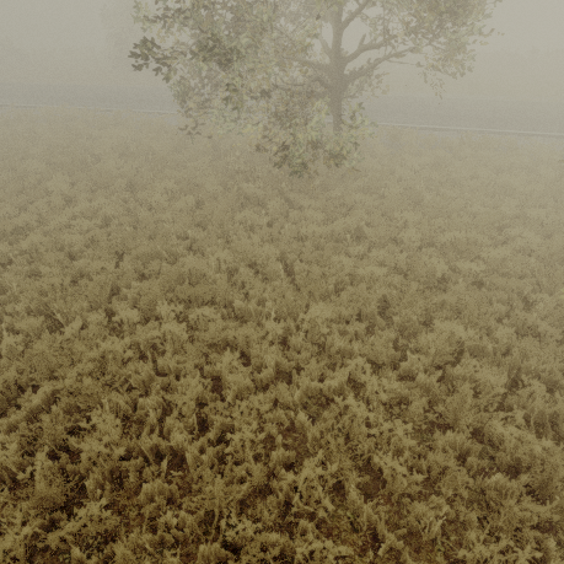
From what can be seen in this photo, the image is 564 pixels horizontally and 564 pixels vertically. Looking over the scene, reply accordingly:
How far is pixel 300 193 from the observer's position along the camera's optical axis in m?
11.5

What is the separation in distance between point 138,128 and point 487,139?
15.3 meters

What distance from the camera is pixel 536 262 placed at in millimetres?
8342

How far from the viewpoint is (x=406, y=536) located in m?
4.56

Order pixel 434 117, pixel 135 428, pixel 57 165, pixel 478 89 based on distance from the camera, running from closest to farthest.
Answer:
pixel 135 428
pixel 57 165
pixel 434 117
pixel 478 89

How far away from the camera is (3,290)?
8.16 m

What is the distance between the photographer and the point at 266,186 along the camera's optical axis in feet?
38.0

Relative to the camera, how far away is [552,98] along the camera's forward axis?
2292 centimetres

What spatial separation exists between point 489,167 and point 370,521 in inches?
485

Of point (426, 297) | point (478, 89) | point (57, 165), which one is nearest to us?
point (426, 297)

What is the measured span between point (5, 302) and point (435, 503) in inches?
328

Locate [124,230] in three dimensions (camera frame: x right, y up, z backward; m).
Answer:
(-4.09, 1.36, -10.10)

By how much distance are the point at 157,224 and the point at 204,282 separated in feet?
9.35

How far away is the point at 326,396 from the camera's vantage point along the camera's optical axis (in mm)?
6079

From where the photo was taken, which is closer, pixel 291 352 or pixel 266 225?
pixel 291 352

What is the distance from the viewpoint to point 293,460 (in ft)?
17.1

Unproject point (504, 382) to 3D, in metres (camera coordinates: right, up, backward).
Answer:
(3.22, -1.44, -5.84)

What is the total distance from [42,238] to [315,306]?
24.3 ft

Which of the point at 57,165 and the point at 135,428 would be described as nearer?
the point at 135,428

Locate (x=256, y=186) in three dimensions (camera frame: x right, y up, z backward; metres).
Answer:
(-0.77, 2.87, -11.51)

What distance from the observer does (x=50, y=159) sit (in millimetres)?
14048

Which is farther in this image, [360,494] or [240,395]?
[240,395]

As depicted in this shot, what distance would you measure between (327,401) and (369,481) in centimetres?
125
